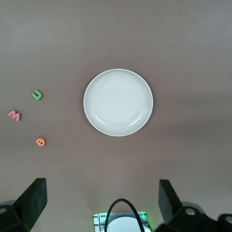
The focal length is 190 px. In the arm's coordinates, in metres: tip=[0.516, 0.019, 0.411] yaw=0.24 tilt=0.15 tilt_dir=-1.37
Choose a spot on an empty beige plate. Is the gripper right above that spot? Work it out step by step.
Empty beige plate: pixel (118, 101)
Going straight down, the gripper lands at: (112, 97)
Offset right in the picture ≈ 0.018 m
Offset up in the picture ≈ -0.013 m
Picture right, in the arm's axes = (cos(yaw), sin(yaw)) = (cos(0.24), sin(0.24)) = (0.971, 0.238)
Picture up, in the arm's axes = (-sin(yaw), cos(yaw)) = (-0.238, 0.971)
Move = offset right × picture right + offset up × picture up = 0.018 × (0.971, 0.238) + (-0.013) × (-0.238, 0.971) = (0.021, -0.008) m
New position = tip + move = (0.516, 0.019) + (0.021, -0.008) = (0.537, 0.011) m
Length of the move = √(0.021² + (-0.008)²) = 0.022 m
Lined up (within 0.02 m)? 0.022 ≥ 0.02, so no
